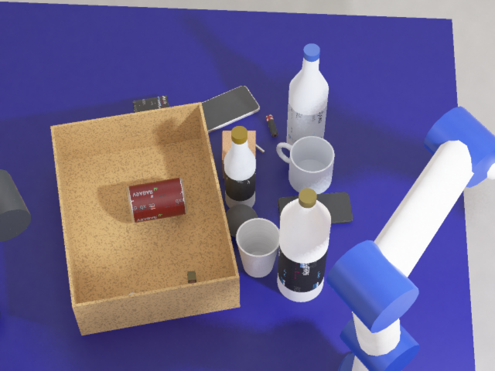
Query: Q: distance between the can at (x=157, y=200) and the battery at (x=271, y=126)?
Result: Around 0.3m.
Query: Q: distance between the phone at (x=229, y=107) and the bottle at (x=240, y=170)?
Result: Around 0.3m.
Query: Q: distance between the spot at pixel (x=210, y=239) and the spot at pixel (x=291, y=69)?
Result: Around 0.5m.
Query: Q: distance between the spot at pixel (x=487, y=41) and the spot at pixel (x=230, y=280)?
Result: Around 1.7m.
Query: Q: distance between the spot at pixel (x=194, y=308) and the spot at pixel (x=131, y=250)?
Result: Around 0.2m.
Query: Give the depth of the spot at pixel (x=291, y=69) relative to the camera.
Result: 2.3m.
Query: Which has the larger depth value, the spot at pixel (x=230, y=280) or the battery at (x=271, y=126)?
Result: The battery at (x=271, y=126) is the farther one.
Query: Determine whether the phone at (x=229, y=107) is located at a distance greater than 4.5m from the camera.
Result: No
